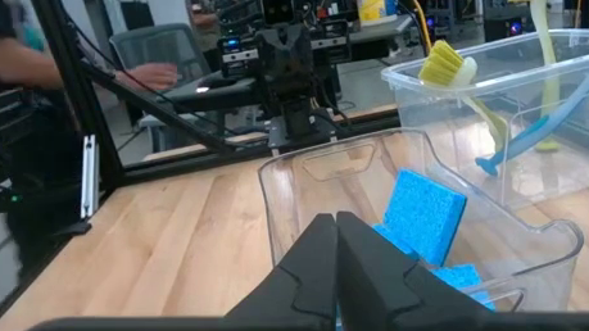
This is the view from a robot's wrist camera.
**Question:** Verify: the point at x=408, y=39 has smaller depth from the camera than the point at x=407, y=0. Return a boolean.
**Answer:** true

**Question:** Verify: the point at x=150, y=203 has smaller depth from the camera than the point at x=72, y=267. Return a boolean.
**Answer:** false

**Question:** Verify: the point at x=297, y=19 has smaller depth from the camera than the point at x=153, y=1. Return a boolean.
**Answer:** true

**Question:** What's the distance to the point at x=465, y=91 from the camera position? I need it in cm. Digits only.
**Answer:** 36.8

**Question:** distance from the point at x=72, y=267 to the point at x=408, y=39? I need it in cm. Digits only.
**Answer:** 96.0

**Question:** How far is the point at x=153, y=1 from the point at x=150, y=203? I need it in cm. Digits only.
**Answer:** 494.9

